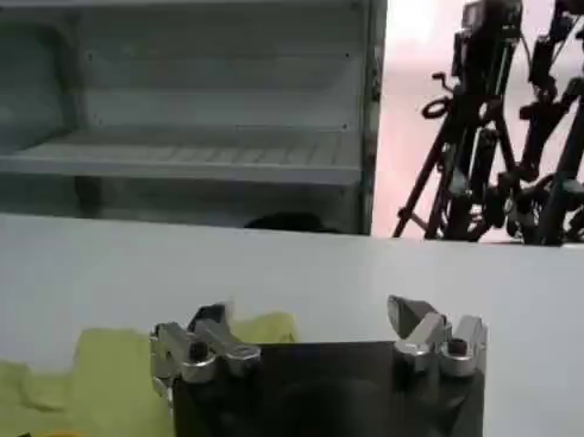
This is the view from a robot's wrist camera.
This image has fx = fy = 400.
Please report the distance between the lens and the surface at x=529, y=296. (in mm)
318 millimeters
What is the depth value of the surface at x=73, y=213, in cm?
131.6 centimeters
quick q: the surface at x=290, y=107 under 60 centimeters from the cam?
no
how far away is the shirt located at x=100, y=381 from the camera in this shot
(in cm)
24.6 centimeters
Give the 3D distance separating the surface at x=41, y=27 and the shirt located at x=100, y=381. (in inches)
48.5 inches
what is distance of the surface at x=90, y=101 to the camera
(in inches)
50.1 inches
